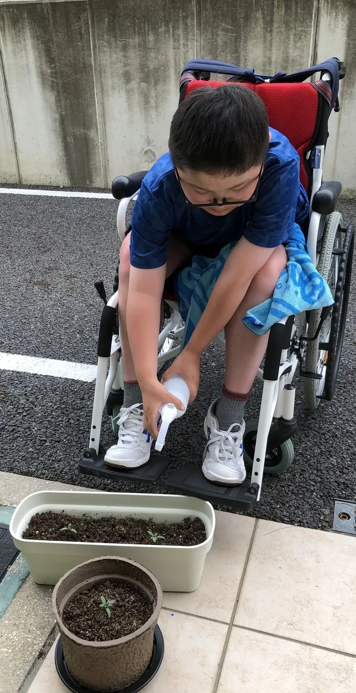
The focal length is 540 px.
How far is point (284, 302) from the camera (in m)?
1.22
